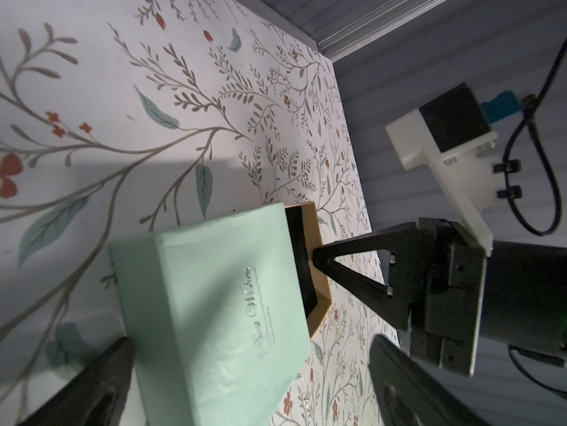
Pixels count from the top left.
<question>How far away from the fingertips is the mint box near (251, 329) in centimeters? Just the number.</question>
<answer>0.8</answer>
